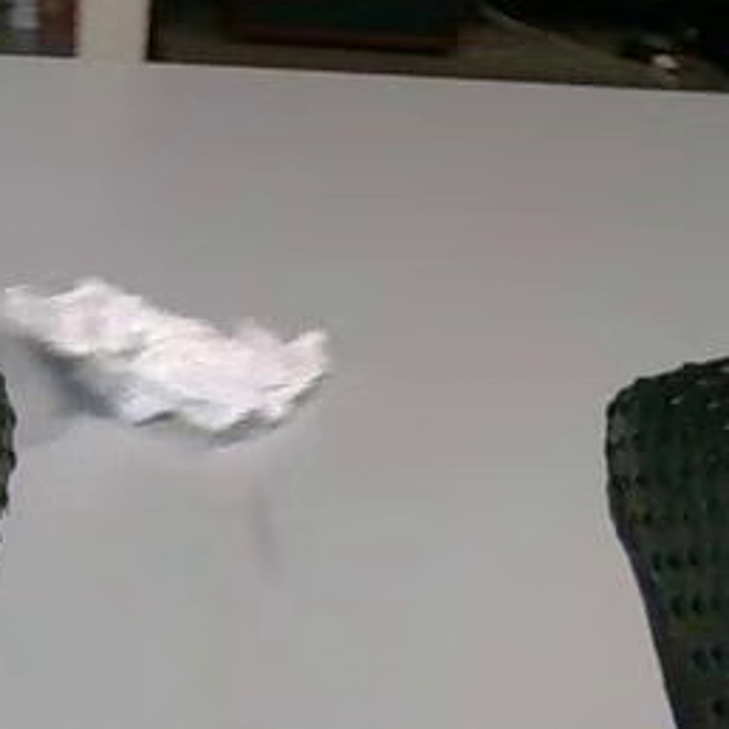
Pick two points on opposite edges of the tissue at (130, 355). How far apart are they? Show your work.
Real span ≈ 9.8 cm
Edge pixels: (5, 326), (304, 396)
Span in the image = √((304 - 5)² + (396 - 326)²) = 307 px
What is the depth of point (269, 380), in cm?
33.7
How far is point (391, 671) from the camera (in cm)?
24.6
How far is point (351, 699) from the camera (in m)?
0.237
